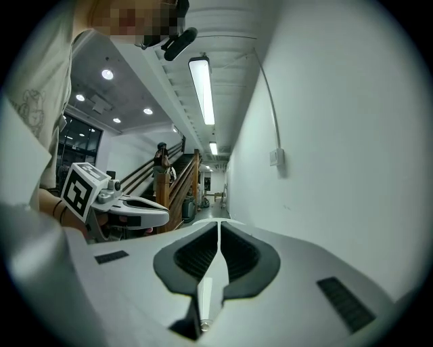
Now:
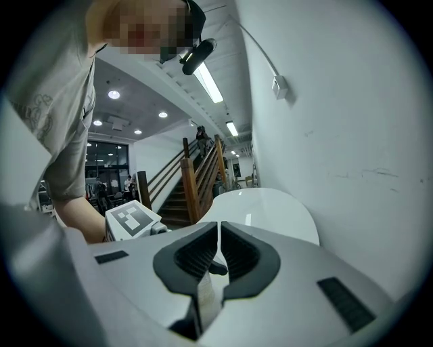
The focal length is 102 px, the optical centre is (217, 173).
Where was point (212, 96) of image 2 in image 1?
[205, 117]
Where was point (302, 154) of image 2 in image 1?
[277, 215]
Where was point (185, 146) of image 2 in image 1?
[162, 153]
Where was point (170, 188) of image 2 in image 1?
[138, 194]
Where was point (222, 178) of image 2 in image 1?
[193, 193]
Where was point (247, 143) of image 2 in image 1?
[224, 162]
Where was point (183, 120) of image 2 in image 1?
[167, 123]
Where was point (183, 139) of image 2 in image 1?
[161, 145]
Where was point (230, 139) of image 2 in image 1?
[208, 156]
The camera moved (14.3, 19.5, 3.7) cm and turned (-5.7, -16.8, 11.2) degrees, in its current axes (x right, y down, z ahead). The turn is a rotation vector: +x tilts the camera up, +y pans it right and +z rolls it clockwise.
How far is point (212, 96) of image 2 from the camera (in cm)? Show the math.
Match in image 1: (205, 117)
Lens distortion: too large to triangulate
Depth by eye ≈ 145.3 cm
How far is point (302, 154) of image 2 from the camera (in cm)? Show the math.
Match in image 1: (277, 215)
Lens distortion: too large to triangulate
Depth by eye ≈ 37.2 cm
